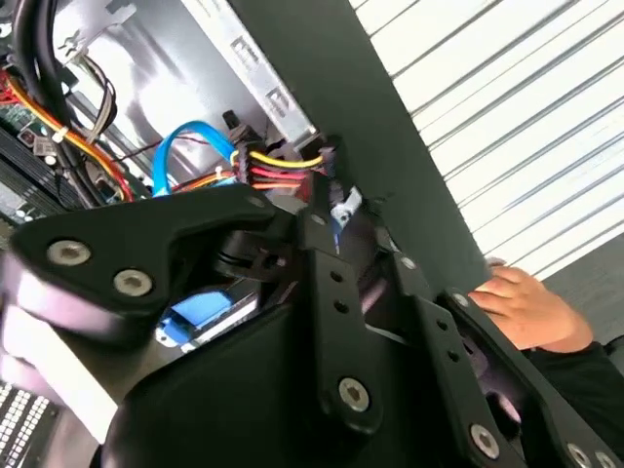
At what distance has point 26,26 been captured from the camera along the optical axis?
161mm

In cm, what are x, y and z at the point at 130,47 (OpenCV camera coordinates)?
(-13.3, -13.6, 28.1)

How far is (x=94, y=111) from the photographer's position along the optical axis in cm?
29.8

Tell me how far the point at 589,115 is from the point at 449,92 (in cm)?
15.5

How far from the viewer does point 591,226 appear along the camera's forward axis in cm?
45.2

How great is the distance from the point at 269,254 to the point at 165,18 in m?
0.246

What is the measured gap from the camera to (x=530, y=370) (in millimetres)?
98

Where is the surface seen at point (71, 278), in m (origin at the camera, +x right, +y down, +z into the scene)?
(-0.039, 0.008, 0.063)

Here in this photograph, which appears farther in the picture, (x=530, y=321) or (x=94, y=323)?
(x=530, y=321)

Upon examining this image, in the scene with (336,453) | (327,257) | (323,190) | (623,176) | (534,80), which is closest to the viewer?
(336,453)

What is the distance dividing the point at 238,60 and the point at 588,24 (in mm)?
347

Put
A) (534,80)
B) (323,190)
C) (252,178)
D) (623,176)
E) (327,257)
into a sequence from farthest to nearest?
(623,176)
(534,80)
(252,178)
(323,190)
(327,257)

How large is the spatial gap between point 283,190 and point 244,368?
113mm

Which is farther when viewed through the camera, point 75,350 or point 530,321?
point 530,321

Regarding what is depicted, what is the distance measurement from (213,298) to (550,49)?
0.353m

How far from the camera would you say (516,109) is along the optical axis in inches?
14.26

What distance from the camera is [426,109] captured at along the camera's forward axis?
0.349m

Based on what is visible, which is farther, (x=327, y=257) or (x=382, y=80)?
(x=382, y=80)

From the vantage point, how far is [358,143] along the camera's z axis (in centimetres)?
16.6

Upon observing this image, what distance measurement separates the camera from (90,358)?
6.4 cm

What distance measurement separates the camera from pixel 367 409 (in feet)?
0.207

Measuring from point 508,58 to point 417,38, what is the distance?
0.289ft

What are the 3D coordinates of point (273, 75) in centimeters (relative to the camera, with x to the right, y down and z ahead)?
(-1.4, -6.0, 14.8)
